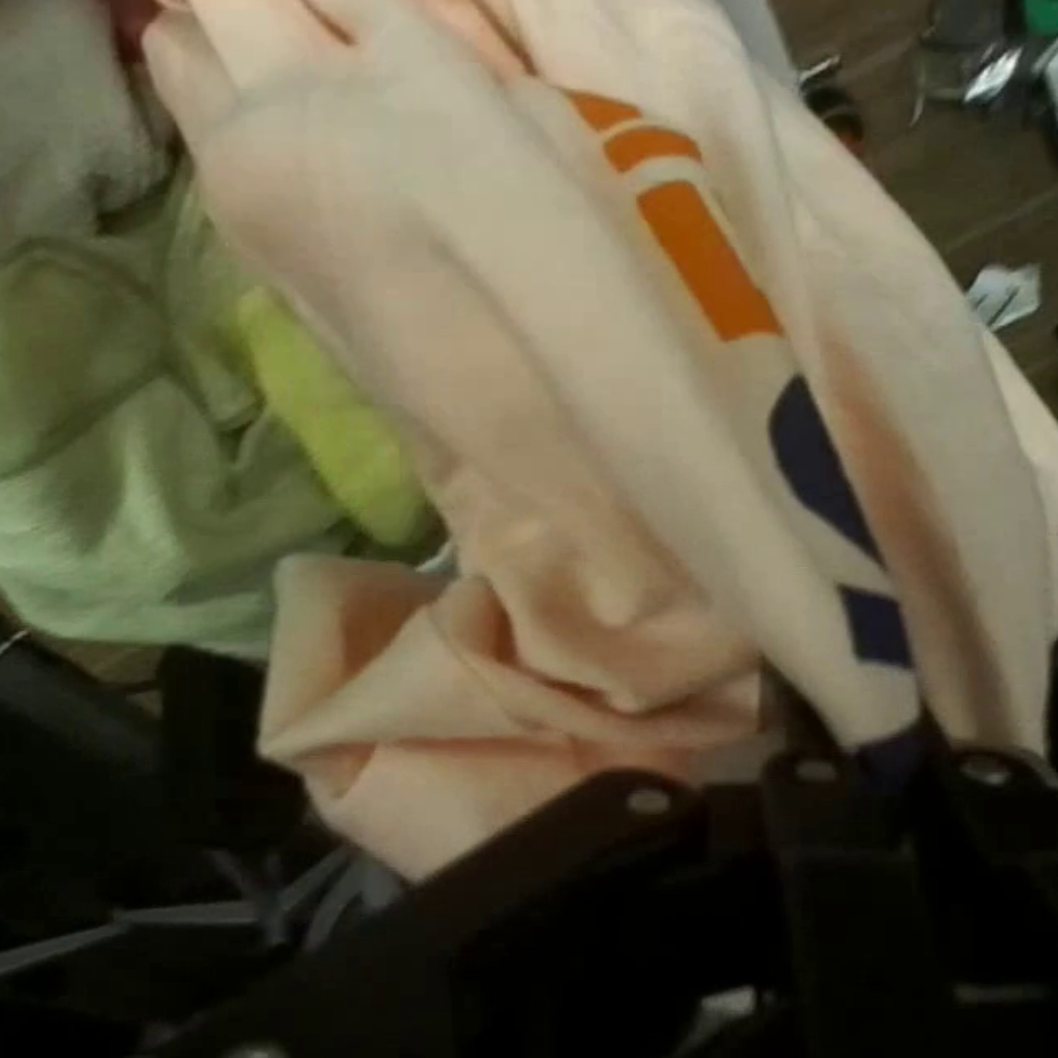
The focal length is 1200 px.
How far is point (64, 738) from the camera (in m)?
2.196
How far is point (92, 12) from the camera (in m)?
0.358
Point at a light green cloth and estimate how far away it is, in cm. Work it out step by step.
Location: (138, 493)
Endpoints: (32, 244), (211, 650)
Size in pixels = sqrt((211 - 32)^2 + (650 - 244)^2) = 444 px
Actual size: about 15.0 cm
Distance from the camera = focal length * actual size / size in pixels = 1200 * 15.0 / 444 = 40.5 cm
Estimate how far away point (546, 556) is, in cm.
16.6
